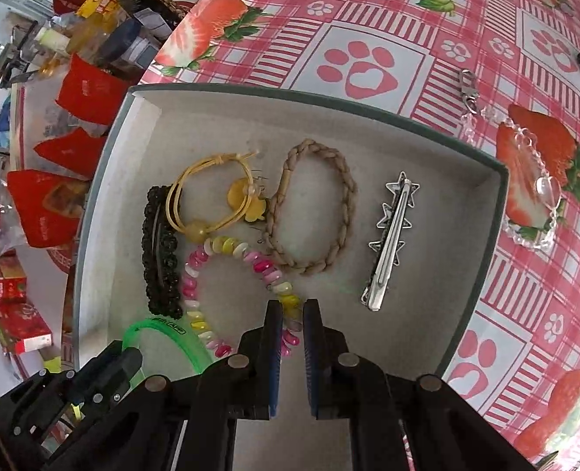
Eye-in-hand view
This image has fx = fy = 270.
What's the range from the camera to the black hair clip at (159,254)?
~5.8 in.

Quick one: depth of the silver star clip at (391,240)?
~4.6 in.

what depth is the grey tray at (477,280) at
~3.3 in.

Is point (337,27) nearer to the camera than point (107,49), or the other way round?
Point (337,27).

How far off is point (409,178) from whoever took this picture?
~4.7 in.

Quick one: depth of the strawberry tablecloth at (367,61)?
~5.2 in.

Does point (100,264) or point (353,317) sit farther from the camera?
Point (100,264).

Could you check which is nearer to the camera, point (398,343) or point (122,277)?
Point (398,343).

